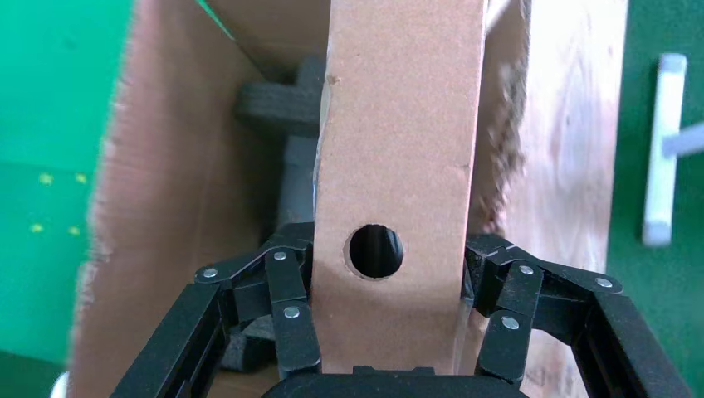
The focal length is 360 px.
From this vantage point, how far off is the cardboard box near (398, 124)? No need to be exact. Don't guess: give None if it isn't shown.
12 cm
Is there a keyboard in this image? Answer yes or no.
no
